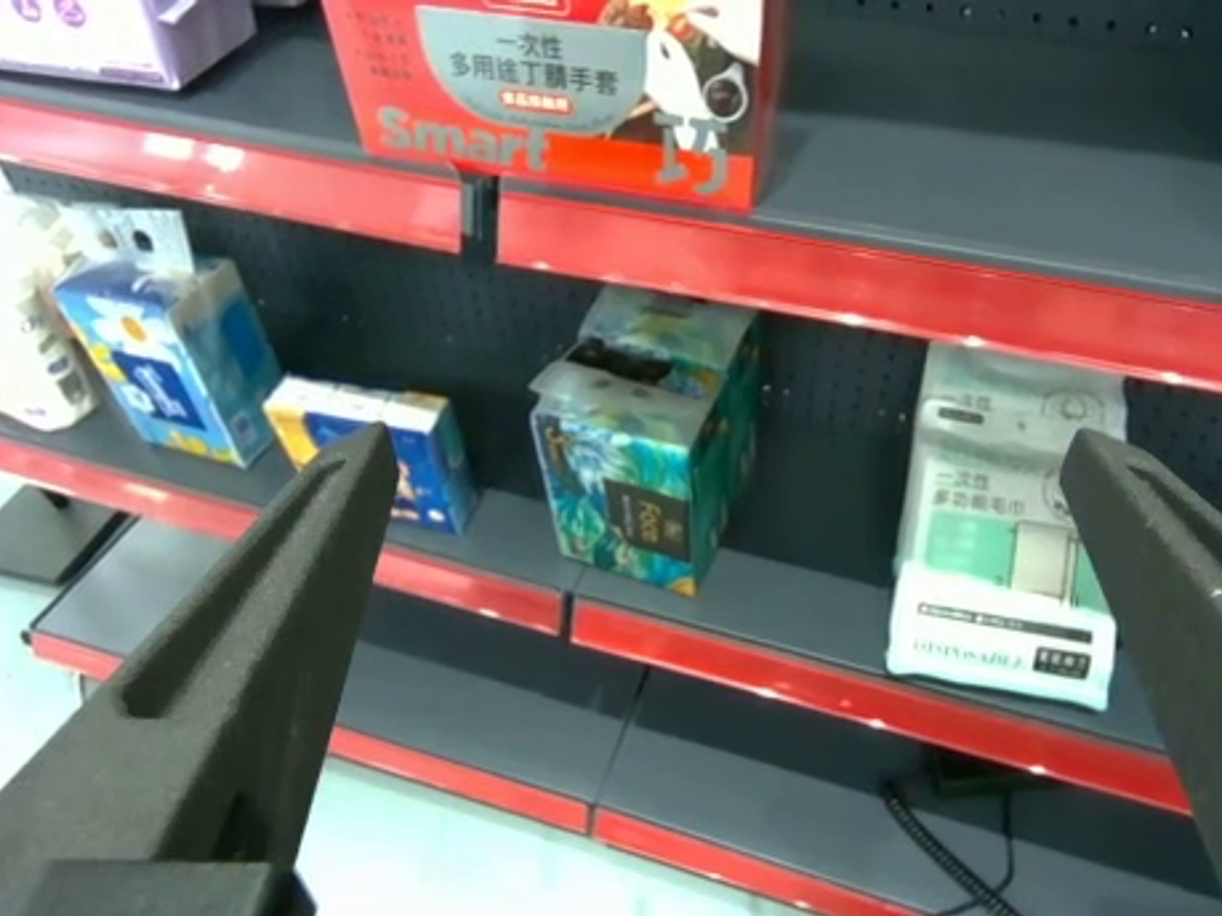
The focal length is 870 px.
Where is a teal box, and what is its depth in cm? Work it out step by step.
Pixel: (166, 323)
Edges: (134, 265), (252, 459)
Apparent size = sqrt((252 - 134)**2 + (459 - 265)**2) = 227 px
Physical size ~ 19.2 cm
Depth = focal length * physical size / apparent size = 870 * 19.2 / 227 = 73.6 cm
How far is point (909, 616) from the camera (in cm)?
68.8
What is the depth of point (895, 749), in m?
1.007
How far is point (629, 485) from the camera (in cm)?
66.8
